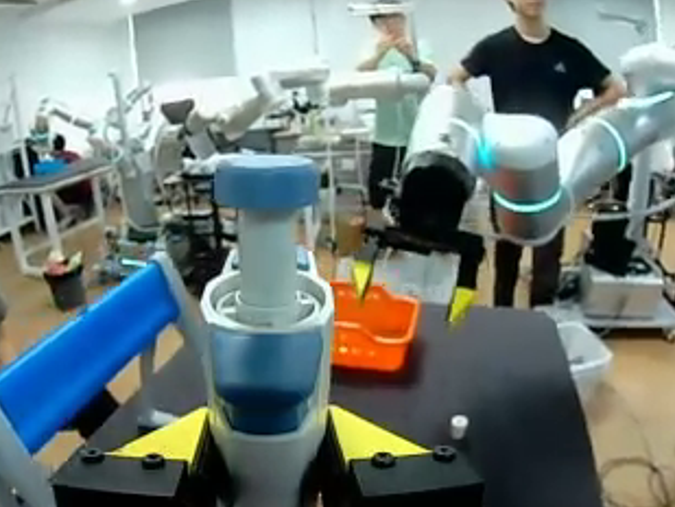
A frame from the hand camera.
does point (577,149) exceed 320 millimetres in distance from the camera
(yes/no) Yes
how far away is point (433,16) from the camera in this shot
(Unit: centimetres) I'd say 473.2 centimetres.
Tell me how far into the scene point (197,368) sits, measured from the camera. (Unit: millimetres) The depth is 749 millimetres.
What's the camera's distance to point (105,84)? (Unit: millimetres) Point (105,84) sits about 5517 millimetres away.
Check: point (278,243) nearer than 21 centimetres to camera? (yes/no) Yes
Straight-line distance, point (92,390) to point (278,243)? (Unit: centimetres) Close to 36.5 centimetres.
